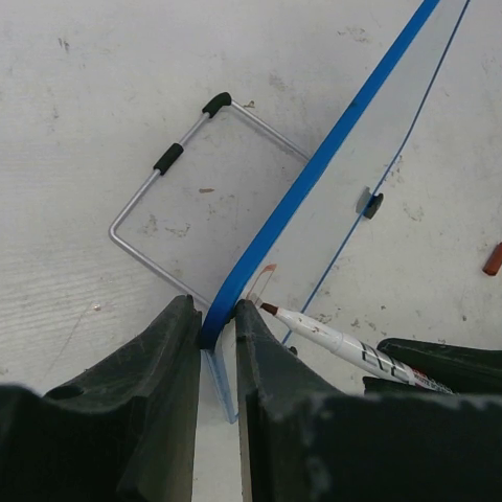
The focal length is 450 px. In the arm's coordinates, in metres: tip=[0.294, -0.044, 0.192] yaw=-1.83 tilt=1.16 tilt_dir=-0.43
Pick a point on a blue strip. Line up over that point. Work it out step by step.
Blue strip: at (250, 260)
Where the gripper would land: (215, 308)
Error right in the image ≈ 0.004 m
Error up in the image ≈ 0.012 m
Image right, in the arm's axes = (cos(yaw), sin(yaw)) = (cos(-1.83), sin(-1.83)) = (-0.256, -0.967)
Image up, in the arm's axes = (-sin(yaw), cos(yaw)) = (0.967, -0.256)
Move = error right × image right + error up × image up = 0.004 × (-0.256, -0.967) + 0.012 × (0.967, -0.256) = (0.011, -0.007) m
Target = tip + move = (0.294, -0.044) + (0.011, -0.007) = (0.305, -0.051) m
Distance to move = √(0.011² + (-0.007)²) = 0.013 m
Lined up before moving (within 0.02 m)? 0.013 < 0.02, so yes
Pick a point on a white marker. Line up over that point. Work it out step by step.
White marker: at (391, 370)
Where the gripper would land: (215, 308)
Error right in the image ≈ 0.081 m
Error up in the image ≈ -0.019 m
Image right, in the arm's axes = (cos(yaw), sin(yaw)) = (cos(-1.83), sin(-1.83)) = (-0.256, -0.967)
Image up, in the arm's axes = (-sin(yaw), cos(yaw)) = (0.967, -0.256)
Move = error right × image right + error up × image up = 0.081 × (-0.256, -0.967) + (-0.019) × (0.967, -0.256) = (-0.039, -0.073) m
Target = tip + move = (0.294, -0.044) + (-0.039, -0.073) = (0.255, -0.117) m
Distance to move = √((-0.039)² + (-0.073)²) = 0.083 m
Lined up before moving (within 0.02 m)? 0.083 ≥ 0.02, so no
